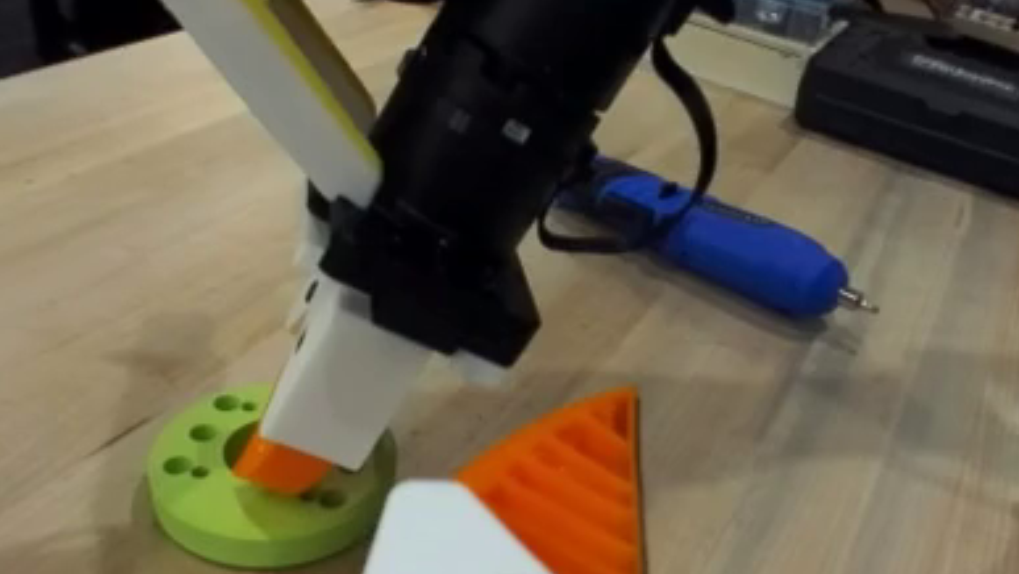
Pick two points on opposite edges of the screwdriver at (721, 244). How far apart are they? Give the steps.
True size ≈ 4.7 cm
Edge pixels: (705, 280), (738, 208)
Size in pixels = √((738 - 705)² + (280 - 208)²) = 79 px
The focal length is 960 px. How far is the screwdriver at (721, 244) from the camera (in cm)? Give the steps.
Distance = focal length × true size / size in pixels = 960 × 4.7 / 79 = 57.1 cm
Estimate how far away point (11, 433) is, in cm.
38.0
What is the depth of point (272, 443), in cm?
29.9
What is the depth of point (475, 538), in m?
0.119
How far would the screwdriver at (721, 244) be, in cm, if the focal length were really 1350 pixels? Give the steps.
Distance = focal length × true size / size in pixels = 1350 × 4.7 / 79 = 80.3 cm
